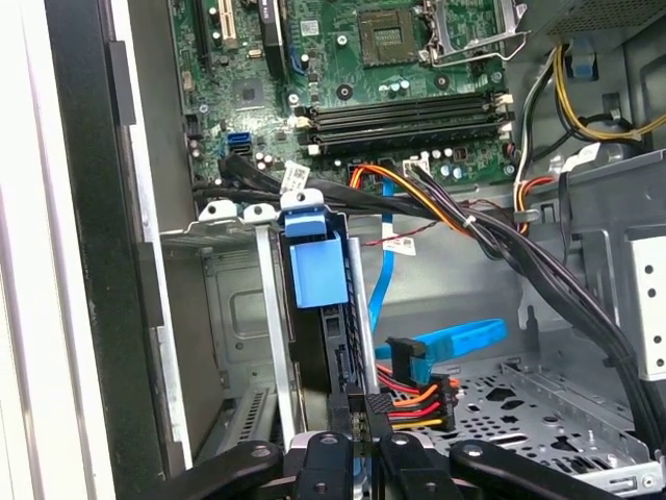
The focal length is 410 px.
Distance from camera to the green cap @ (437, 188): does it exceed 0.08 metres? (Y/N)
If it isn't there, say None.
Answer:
None
Estimate the distance that separates the spot at (226, 363) and the power connector @ (446, 401). If it isn't there, say None.
Answer:
0.19 metres.
How do the spot at (342, 292) and the spot at (442, 194) compare, which is closer to the camera?
Answer:
The spot at (342, 292).
